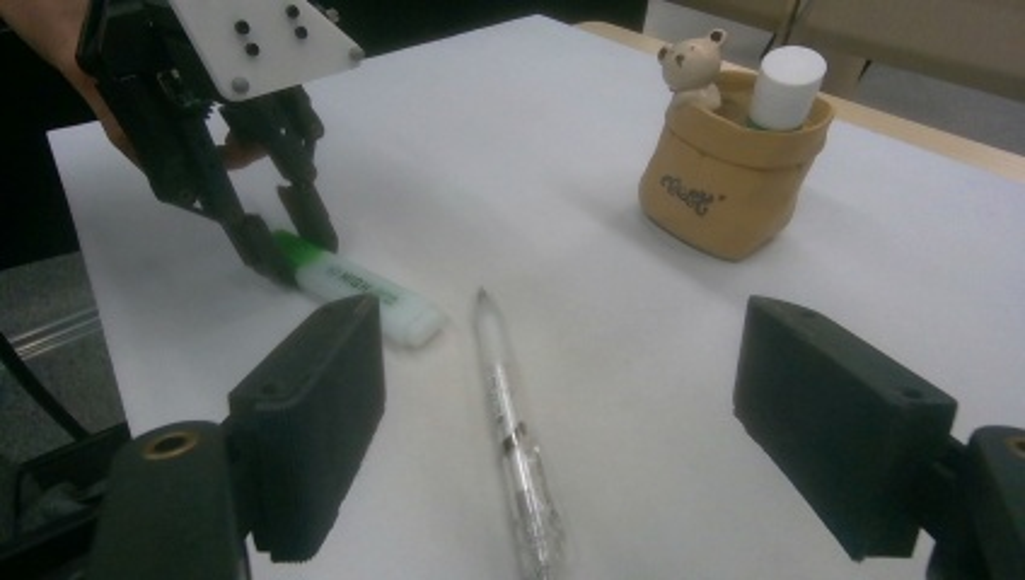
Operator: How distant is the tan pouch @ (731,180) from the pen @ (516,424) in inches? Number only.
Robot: 6.3
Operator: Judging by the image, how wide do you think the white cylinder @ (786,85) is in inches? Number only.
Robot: 1.0
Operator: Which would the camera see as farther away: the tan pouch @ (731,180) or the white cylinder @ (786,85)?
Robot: tan pouch
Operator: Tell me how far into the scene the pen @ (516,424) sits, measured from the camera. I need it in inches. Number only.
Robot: 8.0
